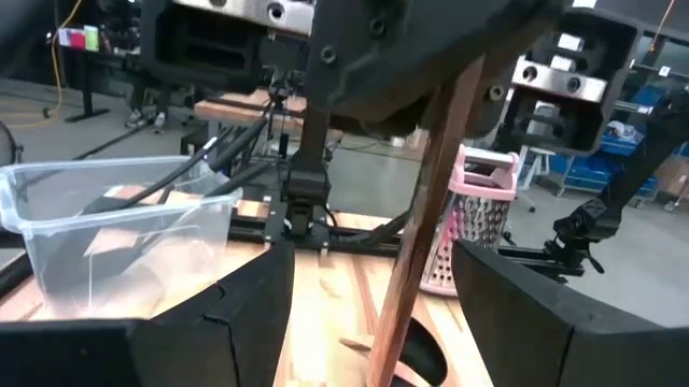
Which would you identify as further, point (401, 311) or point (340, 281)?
point (340, 281)

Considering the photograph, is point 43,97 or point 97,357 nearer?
point 97,357

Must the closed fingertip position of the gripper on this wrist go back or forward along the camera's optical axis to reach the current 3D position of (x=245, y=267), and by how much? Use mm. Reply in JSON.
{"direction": "back", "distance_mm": 25}

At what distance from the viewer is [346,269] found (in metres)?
0.633

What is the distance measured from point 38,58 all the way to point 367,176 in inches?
151.87

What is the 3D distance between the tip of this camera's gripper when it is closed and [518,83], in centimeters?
9.1

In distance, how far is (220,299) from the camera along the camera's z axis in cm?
6.7

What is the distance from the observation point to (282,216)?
2.349 feet

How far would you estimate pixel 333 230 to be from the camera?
717 millimetres

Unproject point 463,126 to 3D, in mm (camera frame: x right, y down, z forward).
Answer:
(28, -17, 84)

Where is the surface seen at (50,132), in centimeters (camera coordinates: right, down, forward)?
(-270.8, -58.6, 314.9)

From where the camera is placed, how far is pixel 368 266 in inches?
25.74

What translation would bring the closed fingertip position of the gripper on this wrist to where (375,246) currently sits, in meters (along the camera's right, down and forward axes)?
(0.046, 0.080, 0.586)

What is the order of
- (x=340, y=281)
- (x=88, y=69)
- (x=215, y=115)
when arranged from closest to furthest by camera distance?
(x=340, y=281) → (x=215, y=115) → (x=88, y=69)

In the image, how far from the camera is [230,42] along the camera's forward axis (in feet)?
0.433

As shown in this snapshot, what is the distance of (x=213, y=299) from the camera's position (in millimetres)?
67

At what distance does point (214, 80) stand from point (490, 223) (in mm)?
537

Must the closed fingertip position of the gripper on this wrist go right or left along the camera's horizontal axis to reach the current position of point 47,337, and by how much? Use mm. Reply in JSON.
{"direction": "left", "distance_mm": 40}

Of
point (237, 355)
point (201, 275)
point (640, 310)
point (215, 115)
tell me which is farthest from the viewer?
point (640, 310)

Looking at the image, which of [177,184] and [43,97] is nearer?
[177,184]

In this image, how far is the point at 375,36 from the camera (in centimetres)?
11.1

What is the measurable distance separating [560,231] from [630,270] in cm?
277.7

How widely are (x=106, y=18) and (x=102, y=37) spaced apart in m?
0.530

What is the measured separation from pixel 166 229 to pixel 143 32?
37.4cm

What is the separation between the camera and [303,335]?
0.466 m

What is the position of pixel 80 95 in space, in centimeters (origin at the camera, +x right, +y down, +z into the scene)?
(-304.6, -116.4, 394.3)

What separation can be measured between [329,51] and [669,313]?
3176 millimetres
